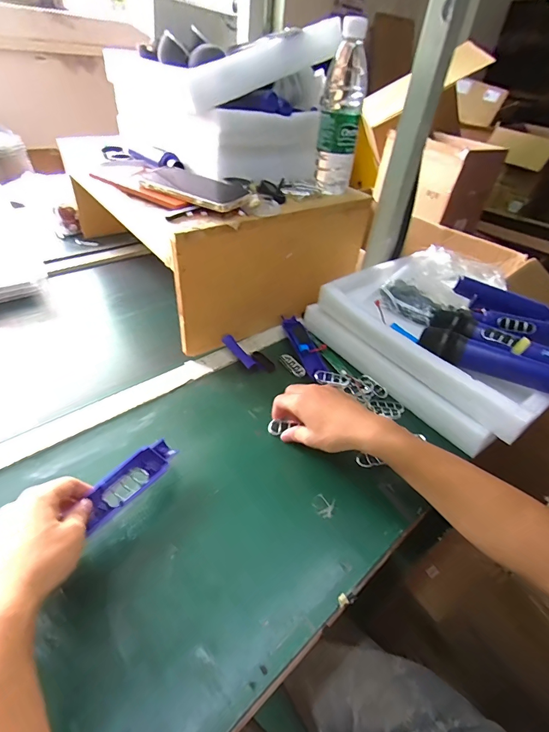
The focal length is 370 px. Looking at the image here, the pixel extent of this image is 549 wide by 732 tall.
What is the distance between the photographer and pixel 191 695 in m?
0.292

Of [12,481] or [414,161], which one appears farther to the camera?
[414,161]

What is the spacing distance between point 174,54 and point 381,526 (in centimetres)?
72.3

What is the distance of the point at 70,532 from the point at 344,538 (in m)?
0.266

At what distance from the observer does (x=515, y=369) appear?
1.520 ft

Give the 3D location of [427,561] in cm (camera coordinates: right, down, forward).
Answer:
(33.8, 43.4, 81.6)

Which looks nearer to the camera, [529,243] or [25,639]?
[25,639]

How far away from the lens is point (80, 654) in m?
0.305

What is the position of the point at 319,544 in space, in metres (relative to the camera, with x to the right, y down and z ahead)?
(0.048, 0.190, 0.392)

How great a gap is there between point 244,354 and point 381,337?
0.715ft

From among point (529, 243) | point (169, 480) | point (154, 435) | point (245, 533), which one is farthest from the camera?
point (529, 243)

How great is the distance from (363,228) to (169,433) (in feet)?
1.639

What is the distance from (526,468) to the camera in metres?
0.962

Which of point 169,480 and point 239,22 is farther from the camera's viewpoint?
point 239,22

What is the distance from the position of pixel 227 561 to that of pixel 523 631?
45.3cm

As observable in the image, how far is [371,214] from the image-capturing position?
67.1cm

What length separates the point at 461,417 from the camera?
48.6cm

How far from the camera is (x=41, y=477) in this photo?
0.425 metres

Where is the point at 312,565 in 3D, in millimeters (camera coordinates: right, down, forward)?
(39, 204, 375)

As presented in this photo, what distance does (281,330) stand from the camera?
2.182ft

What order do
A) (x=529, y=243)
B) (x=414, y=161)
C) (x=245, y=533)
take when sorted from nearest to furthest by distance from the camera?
(x=245, y=533) → (x=414, y=161) → (x=529, y=243)

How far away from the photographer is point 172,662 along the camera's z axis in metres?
0.307

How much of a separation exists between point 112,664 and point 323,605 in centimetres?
18.6
